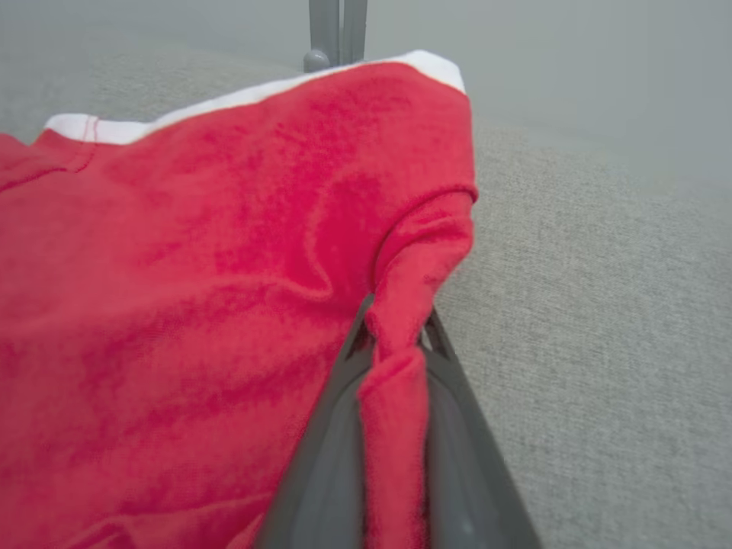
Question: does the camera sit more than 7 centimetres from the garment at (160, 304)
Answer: yes

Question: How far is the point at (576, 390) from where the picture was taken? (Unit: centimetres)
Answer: about 13 centimetres

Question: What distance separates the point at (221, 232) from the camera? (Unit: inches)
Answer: about 6 inches

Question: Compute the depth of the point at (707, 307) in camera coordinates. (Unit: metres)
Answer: about 0.16 metres

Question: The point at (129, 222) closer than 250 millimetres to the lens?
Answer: yes

